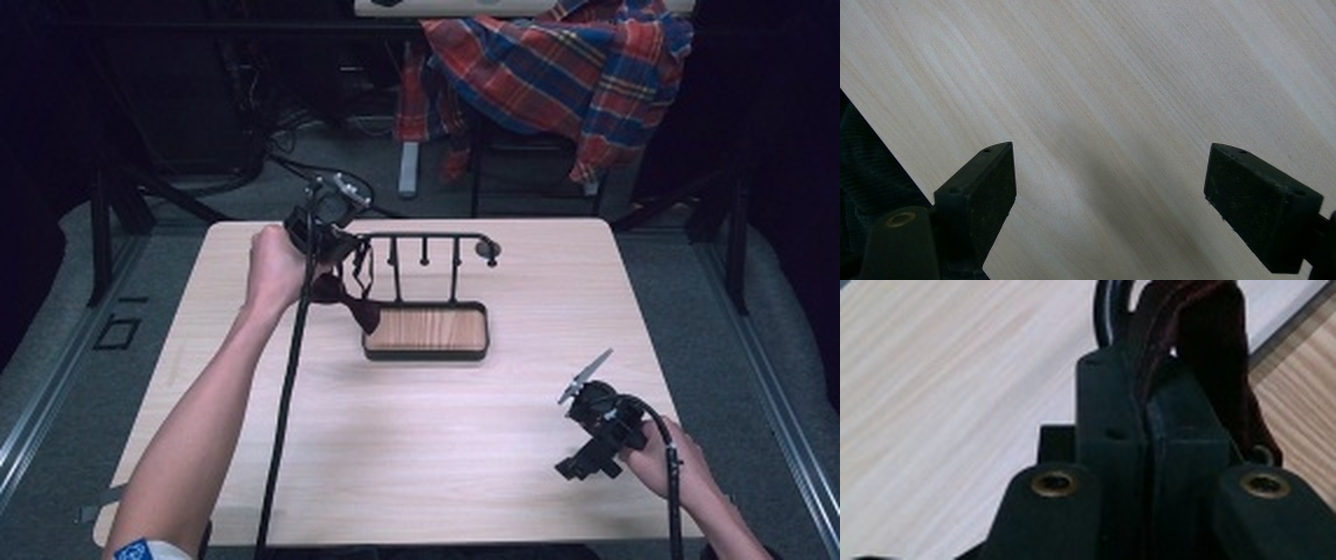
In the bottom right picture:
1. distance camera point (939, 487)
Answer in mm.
330 mm
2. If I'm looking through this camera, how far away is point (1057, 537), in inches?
2.6 in
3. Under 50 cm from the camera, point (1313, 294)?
yep
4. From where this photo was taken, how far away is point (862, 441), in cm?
35.1 cm
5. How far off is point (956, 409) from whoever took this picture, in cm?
34.1 cm
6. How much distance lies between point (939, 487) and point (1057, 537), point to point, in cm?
27.6 cm
